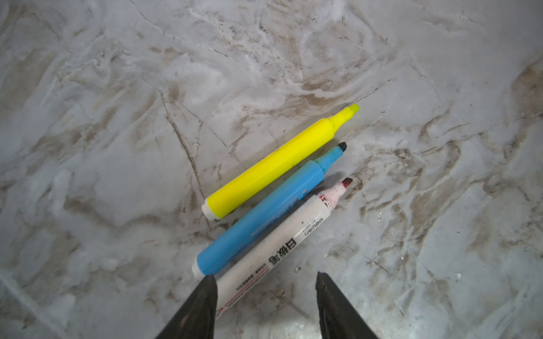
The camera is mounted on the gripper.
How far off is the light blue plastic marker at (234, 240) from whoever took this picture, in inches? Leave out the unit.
4.5
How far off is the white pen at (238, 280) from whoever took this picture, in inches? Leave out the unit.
4.3
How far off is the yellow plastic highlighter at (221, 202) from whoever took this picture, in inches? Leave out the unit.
4.7
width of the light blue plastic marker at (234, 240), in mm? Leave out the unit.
14
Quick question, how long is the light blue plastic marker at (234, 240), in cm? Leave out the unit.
12.1
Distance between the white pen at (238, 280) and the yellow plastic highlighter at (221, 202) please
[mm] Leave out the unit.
43
